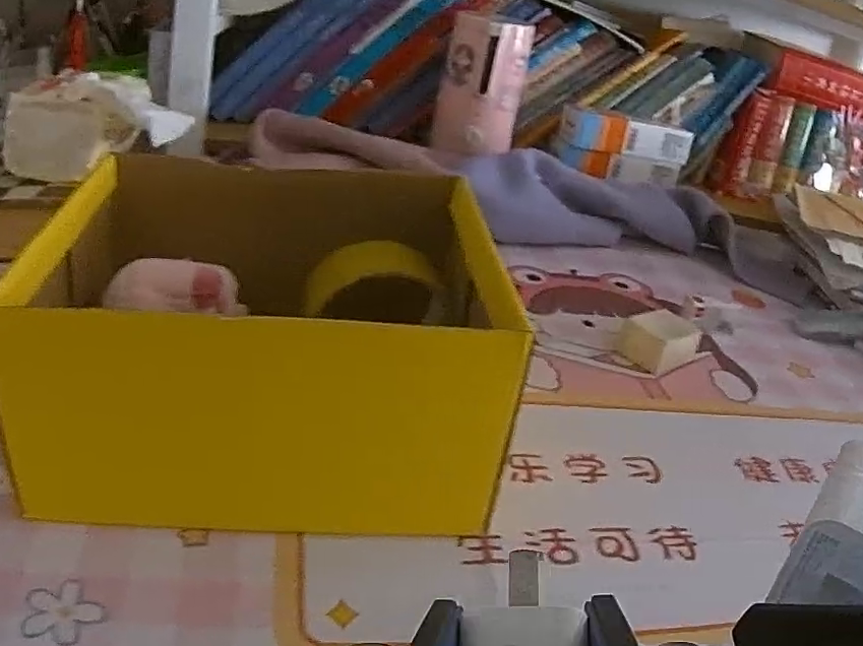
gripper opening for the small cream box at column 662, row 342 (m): 0.061
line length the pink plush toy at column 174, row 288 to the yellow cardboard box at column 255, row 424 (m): 0.124
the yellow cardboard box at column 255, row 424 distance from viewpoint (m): 0.306
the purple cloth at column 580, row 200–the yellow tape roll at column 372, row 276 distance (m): 0.375
